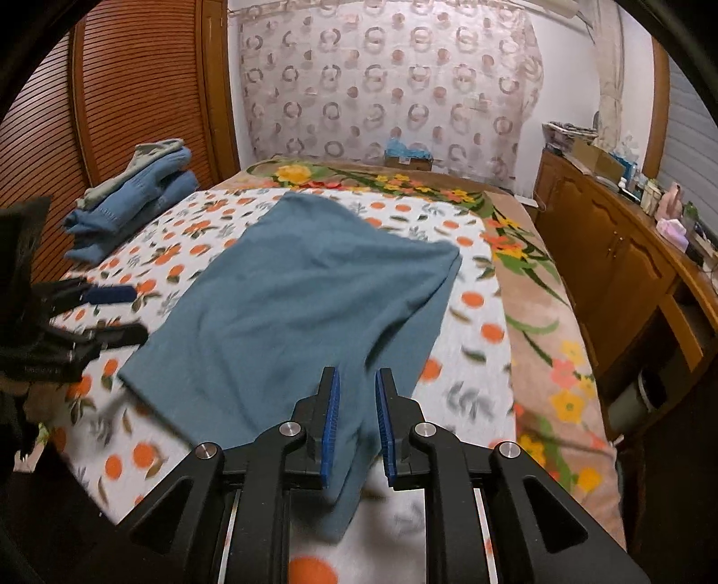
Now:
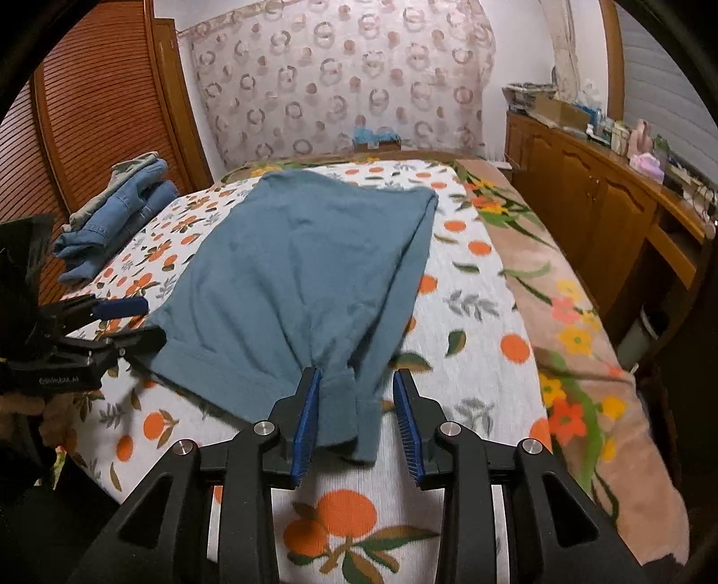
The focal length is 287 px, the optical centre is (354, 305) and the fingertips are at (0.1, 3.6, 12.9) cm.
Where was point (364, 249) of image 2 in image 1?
[375, 304]
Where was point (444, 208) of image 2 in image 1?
[466, 274]
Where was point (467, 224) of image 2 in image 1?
[485, 299]
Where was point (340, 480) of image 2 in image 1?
[309, 548]
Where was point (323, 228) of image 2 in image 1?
[336, 271]
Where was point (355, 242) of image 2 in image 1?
[367, 295]
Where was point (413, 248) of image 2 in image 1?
[425, 315]
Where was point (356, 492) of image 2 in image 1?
[322, 561]
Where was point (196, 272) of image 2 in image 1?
[199, 299]
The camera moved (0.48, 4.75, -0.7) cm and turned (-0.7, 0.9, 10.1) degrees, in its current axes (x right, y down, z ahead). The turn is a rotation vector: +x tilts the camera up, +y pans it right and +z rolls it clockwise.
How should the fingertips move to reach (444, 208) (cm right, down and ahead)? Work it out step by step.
Match in image 1: (466, 274)
Lens distortion: too large to triangulate
Estimated depth ≈ 27.6 cm
Right of the camera ≈ 9.5 cm
Down from the camera ≈ -10.1 cm
Offset = (right, down, depth) − fingertips = (9.5, -10.1, 27.6) − (0.1, 3.6, 12.9) = (9.4, -13.7, 14.7) cm
Is that point where the fingertips would close? no
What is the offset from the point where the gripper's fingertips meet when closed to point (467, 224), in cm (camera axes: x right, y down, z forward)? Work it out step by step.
Match in image 1: (485, 299)
Lens distortion: too large to triangulate
Estimated depth ≈ 24.9 cm
Right of the camera ≈ 10.8 cm
Down from the camera ≈ -7.6 cm
Offset = (right, down, depth) − fingertips = (10.8, -7.6, 24.9) − (0.1, 3.6, 12.9) = (10.7, -11.2, 12.0) cm
Is that point where the fingertips would close? no
